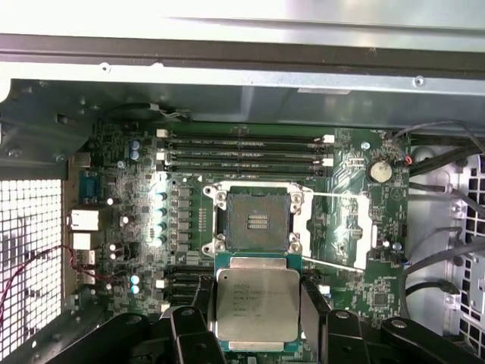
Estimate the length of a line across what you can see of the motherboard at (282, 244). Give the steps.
Physical size ~ 28.9 cm
Opposite edges: (98, 236), (403, 250)
Size in pixels = sqrt((403 - 98)**2 + (250 - 236)**2) = 305 px
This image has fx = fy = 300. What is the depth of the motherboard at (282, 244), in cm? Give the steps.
Depth = focal length * physical size / size in pixels = 300 * 28.9 / 305 = 28.4 cm
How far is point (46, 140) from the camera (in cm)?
19.0
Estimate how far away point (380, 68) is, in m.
0.131
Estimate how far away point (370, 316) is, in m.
0.291
